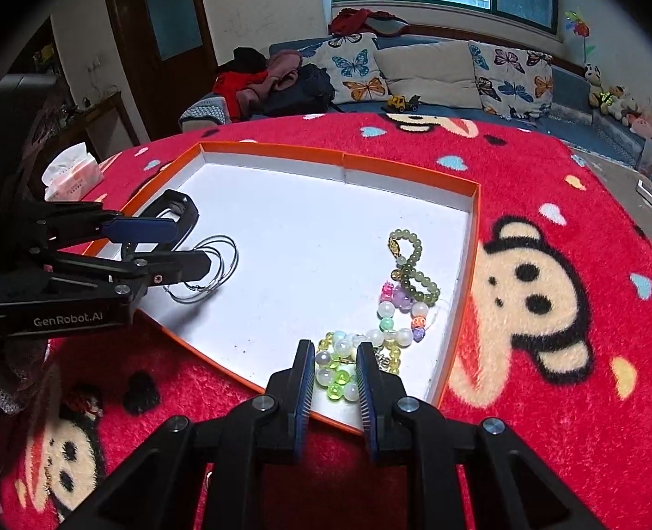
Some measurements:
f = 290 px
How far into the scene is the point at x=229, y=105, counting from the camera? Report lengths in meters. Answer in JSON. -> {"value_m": 1.144}
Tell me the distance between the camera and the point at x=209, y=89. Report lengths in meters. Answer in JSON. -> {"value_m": 1.819}
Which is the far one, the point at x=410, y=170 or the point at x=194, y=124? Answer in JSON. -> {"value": "point at x=194, y=124"}
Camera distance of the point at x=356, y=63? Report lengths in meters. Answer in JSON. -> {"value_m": 1.294}
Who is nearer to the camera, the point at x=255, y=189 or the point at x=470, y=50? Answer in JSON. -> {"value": "point at x=255, y=189"}
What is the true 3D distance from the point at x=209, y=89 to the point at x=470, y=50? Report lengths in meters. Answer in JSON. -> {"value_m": 1.893}
